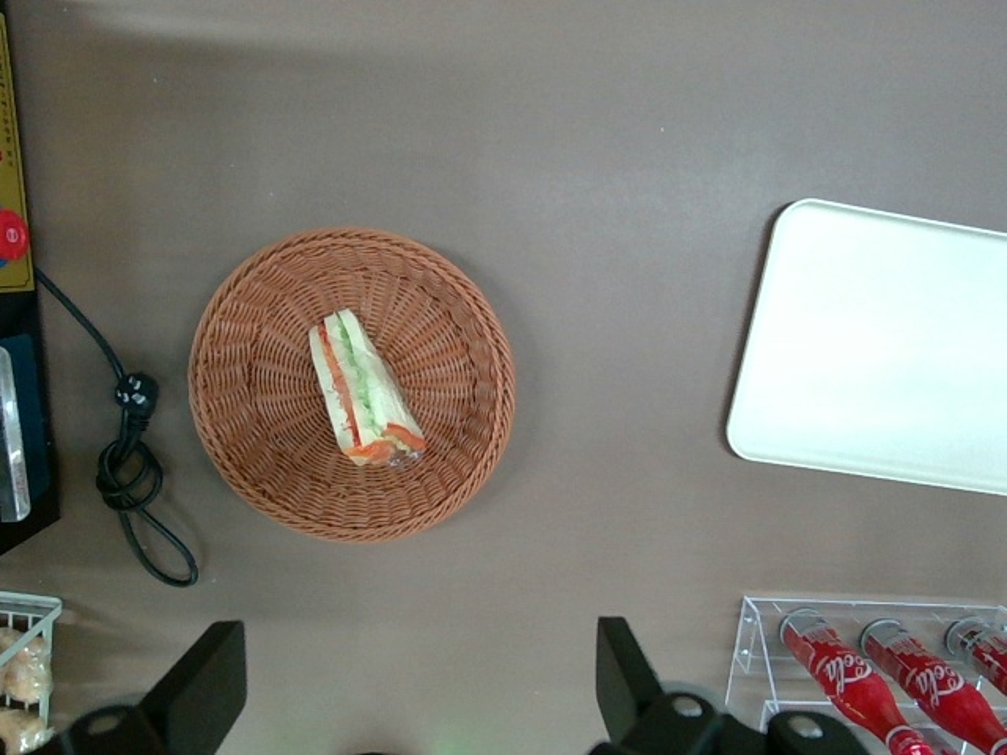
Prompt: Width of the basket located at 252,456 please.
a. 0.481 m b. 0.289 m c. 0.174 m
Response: b.

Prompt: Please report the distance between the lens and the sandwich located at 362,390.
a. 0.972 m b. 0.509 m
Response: b.

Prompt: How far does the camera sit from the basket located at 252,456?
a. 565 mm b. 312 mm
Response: a.

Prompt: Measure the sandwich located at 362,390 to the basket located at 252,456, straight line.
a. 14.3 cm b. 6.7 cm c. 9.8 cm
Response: a.

